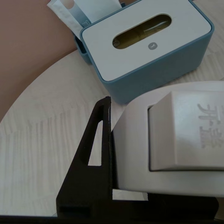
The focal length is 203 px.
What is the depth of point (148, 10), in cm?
31.9
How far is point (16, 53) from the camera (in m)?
0.404
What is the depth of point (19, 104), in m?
0.421
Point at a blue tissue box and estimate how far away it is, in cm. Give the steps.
Pixel: (146, 49)
Edges: (94, 67), (202, 12)
Size in pixels = sqrt((202 - 94)^2 + (67 - 12)^2) = 121 px
Actual size: about 17.3 cm
Depth = focal length * actual size / size in pixels = 203 * 17.3 / 121 = 29.0 cm
